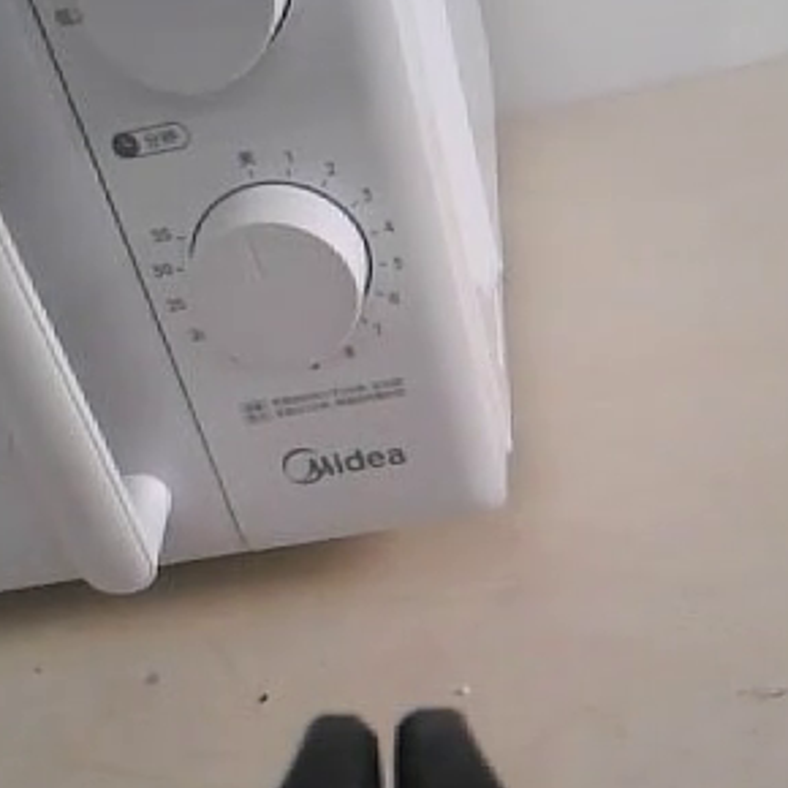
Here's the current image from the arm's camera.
### The knob panel: how wide?
4.4 centimeters

